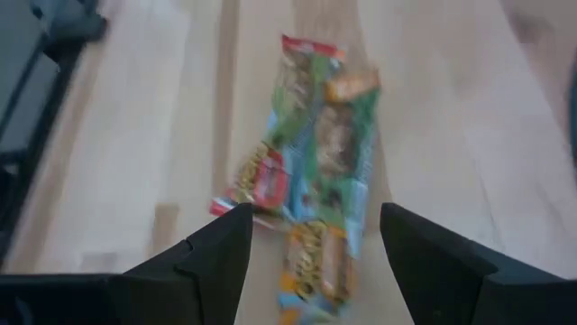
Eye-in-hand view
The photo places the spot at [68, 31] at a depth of 25.3 centimetres.
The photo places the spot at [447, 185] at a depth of 14.5 centimetres.
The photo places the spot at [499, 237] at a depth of 13.1 centimetres.
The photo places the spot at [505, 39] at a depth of 17.4 centimetres.
